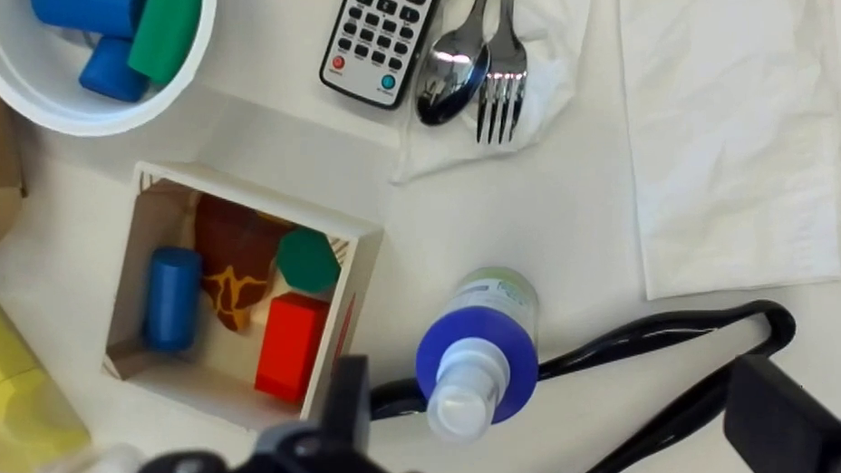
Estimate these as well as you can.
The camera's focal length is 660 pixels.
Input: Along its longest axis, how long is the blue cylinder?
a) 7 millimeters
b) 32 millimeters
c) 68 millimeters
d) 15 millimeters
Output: c
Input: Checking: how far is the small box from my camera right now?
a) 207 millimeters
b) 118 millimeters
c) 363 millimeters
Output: c
